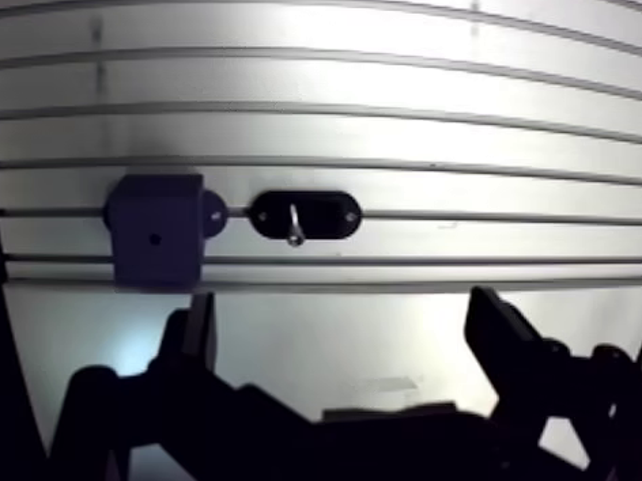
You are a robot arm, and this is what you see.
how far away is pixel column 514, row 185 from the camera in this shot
It's roughly 51.8 cm from the lens.
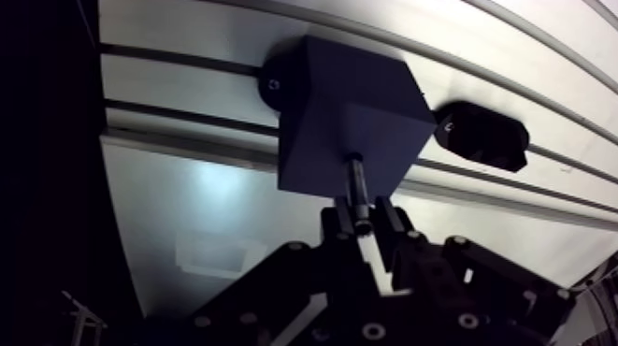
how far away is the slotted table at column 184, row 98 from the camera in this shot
It's roughly 25.2 cm from the lens.
